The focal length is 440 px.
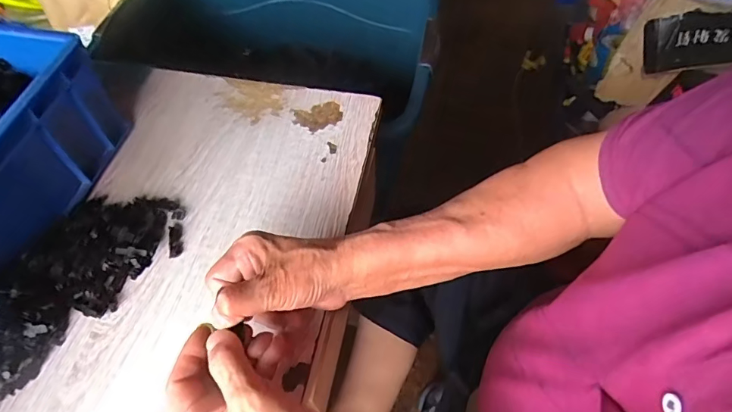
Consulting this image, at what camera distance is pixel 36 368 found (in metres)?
0.383

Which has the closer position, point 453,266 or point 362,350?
point 453,266

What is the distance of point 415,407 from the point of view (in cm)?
105.8

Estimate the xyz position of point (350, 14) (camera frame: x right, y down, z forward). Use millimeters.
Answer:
(-31, -378, 873)

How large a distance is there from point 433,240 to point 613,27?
1.178m

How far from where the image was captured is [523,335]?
0.374 m

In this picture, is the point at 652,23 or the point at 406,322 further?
the point at 652,23

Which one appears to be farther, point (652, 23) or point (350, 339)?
point (652, 23)

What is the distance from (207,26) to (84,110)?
21.57 inches

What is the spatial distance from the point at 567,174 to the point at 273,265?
0.241 meters

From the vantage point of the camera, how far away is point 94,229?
1.397 feet

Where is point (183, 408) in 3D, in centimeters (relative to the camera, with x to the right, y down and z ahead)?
(-12.3, 13.6, 29.8)

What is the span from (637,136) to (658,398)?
0.570 feet

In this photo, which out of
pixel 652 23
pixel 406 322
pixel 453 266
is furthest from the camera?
pixel 652 23

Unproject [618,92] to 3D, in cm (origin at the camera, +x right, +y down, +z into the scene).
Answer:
(51.2, -23.1, 89.9)

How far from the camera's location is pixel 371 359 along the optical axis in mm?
574

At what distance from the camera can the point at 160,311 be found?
41.2cm

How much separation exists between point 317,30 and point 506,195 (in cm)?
68.4

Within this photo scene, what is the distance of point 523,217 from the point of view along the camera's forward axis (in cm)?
35.3

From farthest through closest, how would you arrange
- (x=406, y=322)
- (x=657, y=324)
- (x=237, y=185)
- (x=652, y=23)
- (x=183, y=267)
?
(x=652, y=23)
(x=406, y=322)
(x=237, y=185)
(x=183, y=267)
(x=657, y=324)

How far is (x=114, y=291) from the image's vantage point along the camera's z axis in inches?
16.50

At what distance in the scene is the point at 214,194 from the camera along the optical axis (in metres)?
0.483

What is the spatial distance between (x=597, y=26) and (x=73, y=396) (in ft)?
5.358
